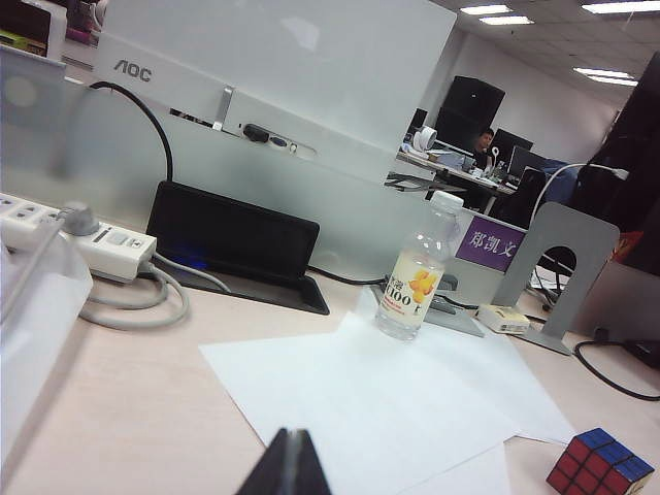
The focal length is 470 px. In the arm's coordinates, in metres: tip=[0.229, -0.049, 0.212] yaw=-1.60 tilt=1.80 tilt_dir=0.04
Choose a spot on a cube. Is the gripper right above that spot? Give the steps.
Cube: pixel (594, 466)
Spot straight below the gripper: below the picture
Error right in the picture ≈ 0.303 m
Error up in the picture ≈ 0.278 m
Picture right, in the arm's axes = (cos(yaw), sin(yaw)) = (cos(-1.60), sin(-1.60)) = (-0.029, -1.000)
Picture up, in the arm's axes = (-sin(yaw), cos(yaw)) = (1.000, -0.029)
Move = error right * picture right + error up * picture up = 0.303 * (-0.029, -1.000) + 0.278 * (1.000, -0.029) = (0.269, -0.311) m
Target = tip + move = (0.229, -0.049) + (0.269, -0.311) = (0.498, -0.360) m
Distance to move = sqrt(0.269^2 + (-0.311)^2) = 0.411 m
Lined up (within 0.02 m)? 0.411 >= 0.02, so no
